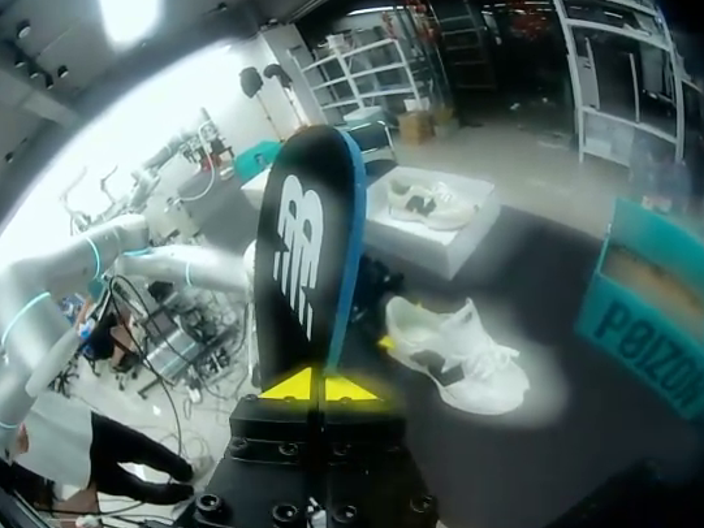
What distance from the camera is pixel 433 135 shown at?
10.528 ft

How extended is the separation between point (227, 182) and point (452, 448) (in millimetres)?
2379

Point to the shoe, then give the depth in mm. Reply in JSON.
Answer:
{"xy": [454, 353], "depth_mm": 379}

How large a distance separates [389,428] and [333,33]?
539.9 centimetres

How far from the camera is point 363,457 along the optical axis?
2.72 inches

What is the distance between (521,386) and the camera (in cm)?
33.4

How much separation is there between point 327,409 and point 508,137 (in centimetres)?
356.3

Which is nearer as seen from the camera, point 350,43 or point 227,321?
point 227,321

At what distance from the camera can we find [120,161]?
2693 millimetres

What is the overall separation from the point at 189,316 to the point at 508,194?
280.1 centimetres

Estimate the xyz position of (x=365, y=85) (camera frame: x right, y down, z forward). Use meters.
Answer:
(0.286, -2.895, 3.786)

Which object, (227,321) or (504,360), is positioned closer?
(504,360)

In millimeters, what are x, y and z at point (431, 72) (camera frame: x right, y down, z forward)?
(1036, -2321, 2661)

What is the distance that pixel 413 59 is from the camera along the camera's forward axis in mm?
2554

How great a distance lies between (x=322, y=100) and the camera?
4540mm

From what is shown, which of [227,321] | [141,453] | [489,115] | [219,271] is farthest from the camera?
[489,115]

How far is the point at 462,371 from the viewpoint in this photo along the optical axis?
0.379 meters

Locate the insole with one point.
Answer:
[305, 259]

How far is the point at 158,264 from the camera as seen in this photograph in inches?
21.02
